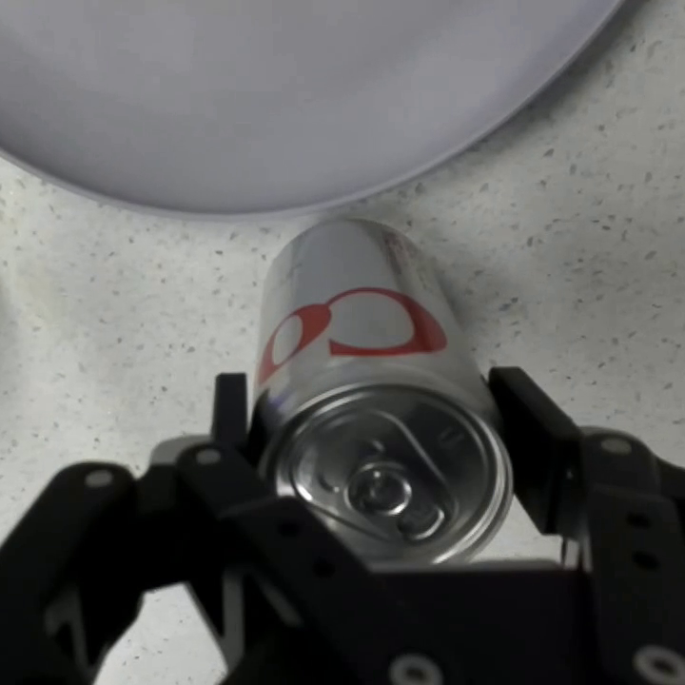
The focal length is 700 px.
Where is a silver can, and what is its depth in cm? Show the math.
Pixel: (377, 412)
Endpoints: (262, 421), (478, 371)
Span in pixels = √((478 - 262)² + (421 - 371)²) = 222 px
Physical span ≈ 4.6 cm
Distance from the camera = focal length · physical span / span in pixels = 700 · 4.6 / 222 = 14.5 cm
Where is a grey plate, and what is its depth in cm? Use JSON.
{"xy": [200, 107], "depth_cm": 21.8}
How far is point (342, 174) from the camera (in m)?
0.218
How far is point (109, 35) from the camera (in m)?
0.213
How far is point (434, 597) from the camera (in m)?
0.092
